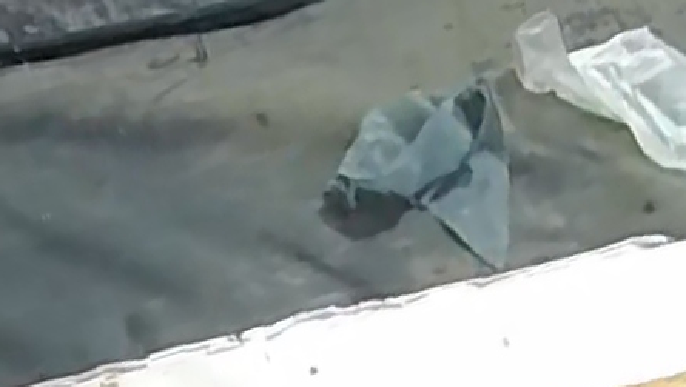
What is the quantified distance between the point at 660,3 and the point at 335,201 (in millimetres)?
175

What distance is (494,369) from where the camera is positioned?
1.167 ft

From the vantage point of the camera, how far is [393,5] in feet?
1.487

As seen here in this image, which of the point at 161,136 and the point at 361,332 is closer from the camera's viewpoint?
the point at 361,332

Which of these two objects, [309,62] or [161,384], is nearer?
[161,384]

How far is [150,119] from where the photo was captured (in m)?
0.405

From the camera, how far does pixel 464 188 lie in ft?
1.300

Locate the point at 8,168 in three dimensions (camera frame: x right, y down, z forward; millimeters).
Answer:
(-124, -9, 398)

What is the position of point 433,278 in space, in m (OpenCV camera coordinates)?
(0.031, 0.029, 0.374)

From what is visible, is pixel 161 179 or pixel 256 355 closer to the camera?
pixel 256 355

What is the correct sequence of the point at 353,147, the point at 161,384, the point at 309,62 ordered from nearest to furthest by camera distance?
the point at 161,384 → the point at 353,147 → the point at 309,62

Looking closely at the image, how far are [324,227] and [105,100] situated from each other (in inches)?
3.93

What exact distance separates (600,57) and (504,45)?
0.126 feet

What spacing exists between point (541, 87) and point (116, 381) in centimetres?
20.5

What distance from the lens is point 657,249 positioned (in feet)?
1.246

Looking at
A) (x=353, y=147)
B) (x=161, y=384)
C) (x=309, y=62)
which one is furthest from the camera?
(x=309, y=62)

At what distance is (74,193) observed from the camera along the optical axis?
393 millimetres

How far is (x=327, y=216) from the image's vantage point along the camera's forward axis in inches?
15.40

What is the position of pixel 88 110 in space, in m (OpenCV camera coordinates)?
(-0.097, -0.032, 0.408)

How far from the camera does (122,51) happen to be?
43.0 centimetres

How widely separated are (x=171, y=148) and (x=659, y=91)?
0.190 m

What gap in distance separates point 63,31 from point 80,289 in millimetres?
127

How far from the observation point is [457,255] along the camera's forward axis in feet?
1.247
